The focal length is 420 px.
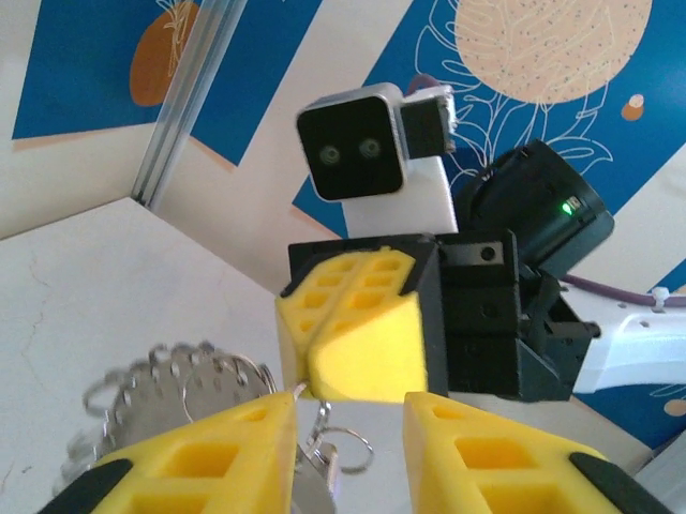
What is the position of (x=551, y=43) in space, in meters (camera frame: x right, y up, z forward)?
(0.279, 0.286, 0.560)

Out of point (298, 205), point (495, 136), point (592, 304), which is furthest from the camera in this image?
point (298, 205)

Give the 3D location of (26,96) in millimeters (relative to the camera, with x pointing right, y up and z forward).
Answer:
(-327, 164, 430)

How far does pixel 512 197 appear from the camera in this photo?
23.2 centimetres

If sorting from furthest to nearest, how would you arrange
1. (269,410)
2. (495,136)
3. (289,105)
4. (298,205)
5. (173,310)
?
(298,205) → (289,105) → (495,136) → (173,310) → (269,410)

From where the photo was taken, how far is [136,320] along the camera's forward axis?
0.512m

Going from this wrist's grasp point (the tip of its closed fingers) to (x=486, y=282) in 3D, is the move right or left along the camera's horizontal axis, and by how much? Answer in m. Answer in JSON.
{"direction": "right", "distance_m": 0.058}

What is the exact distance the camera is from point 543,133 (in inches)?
23.61

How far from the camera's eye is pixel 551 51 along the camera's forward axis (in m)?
0.564

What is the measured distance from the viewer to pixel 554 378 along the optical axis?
0.250 meters

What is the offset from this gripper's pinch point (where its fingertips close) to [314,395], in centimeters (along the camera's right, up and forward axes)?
(-0.9, -0.3, 2.0)

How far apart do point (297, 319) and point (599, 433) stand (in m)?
0.831

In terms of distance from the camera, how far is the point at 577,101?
0.577 metres

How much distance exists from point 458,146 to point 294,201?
0.278 meters

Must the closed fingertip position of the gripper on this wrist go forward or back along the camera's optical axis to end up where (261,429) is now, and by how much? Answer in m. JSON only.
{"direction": "back", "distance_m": 0.020}

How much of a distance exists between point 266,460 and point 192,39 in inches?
27.23

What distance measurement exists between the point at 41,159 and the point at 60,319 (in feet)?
0.646

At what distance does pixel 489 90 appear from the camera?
1.952ft

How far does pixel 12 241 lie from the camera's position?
1.647 ft

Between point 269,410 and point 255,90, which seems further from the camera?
point 255,90

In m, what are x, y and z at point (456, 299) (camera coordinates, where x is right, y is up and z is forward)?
(0.047, -0.018, 0.177)

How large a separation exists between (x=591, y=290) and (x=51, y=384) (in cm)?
47.8

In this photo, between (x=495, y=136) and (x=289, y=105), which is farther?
(x=289, y=105)

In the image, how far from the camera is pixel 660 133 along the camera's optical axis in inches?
22.45

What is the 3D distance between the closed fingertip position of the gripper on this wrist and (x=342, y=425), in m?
0.501

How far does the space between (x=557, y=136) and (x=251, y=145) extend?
0.468m

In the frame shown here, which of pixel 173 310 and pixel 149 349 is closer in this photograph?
pixel 149 349
